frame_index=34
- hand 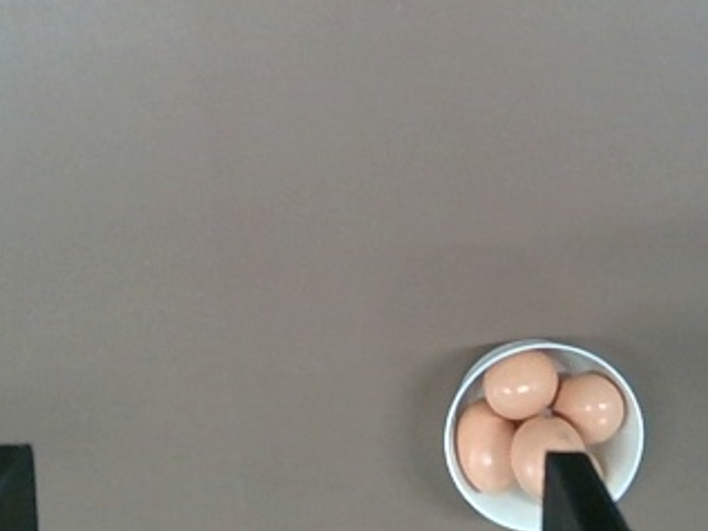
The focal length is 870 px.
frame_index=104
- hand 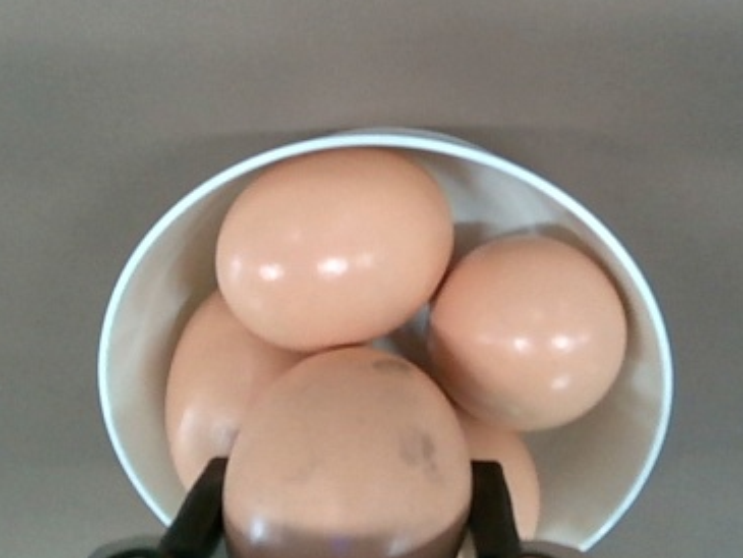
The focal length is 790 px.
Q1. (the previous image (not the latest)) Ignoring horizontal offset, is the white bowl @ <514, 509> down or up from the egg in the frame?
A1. down

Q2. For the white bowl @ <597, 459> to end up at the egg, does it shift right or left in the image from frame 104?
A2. left

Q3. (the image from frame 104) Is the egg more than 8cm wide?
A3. no

